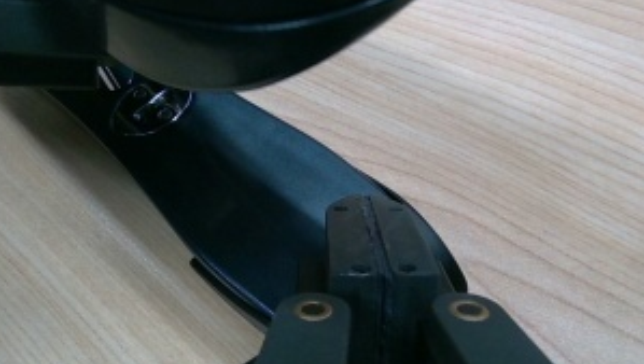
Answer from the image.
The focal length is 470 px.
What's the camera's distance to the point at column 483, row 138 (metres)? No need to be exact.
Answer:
0.15 metres.
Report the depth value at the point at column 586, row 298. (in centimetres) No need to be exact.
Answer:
12 centimetres.
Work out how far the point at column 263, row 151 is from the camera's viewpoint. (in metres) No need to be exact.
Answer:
0.14 metres.
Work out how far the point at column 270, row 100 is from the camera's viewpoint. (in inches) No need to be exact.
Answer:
7 inches.
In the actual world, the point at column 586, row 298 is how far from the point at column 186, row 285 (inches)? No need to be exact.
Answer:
4 inches.
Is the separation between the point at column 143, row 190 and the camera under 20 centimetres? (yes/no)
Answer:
Yes.
